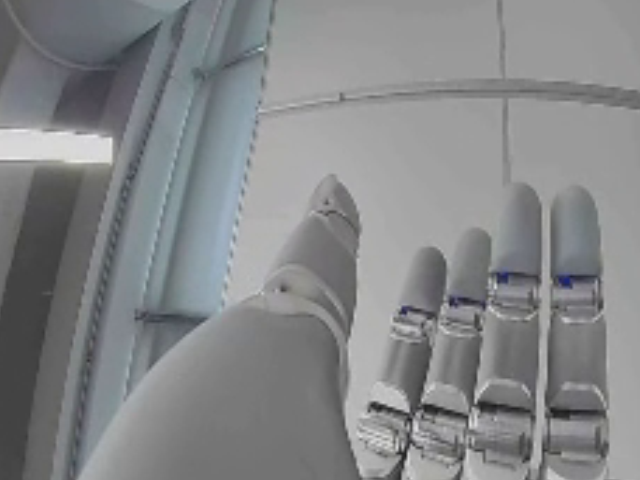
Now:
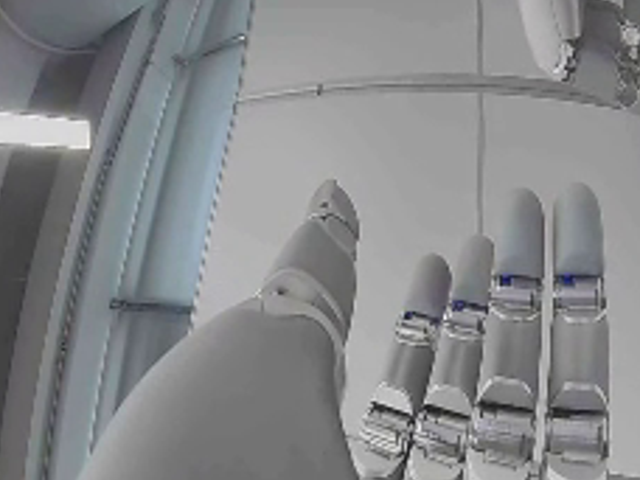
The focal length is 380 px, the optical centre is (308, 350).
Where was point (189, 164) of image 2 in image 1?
[212, 176]
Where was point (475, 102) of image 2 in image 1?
[500, 108]
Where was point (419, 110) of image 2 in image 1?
[443, 118]
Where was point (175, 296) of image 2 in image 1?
[198, 306]
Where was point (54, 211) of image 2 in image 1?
[78, 226]
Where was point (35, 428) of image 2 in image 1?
[61, 440]
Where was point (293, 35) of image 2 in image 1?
[313, 45]
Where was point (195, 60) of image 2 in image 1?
[215, 73]
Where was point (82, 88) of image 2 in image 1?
[104, 104]
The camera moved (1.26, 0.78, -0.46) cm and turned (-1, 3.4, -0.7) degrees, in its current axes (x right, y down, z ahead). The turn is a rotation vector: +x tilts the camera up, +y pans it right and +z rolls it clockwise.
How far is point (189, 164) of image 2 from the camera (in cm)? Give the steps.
In image 1: (212, 176)
Lens distortion: too large to triangulate
Estimated depth ≈ 179.9 cm
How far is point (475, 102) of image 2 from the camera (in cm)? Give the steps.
In image 1: (500, 108)
Lens distortion: too large to triangulate
Estimated depth ≈ 92.3 cm
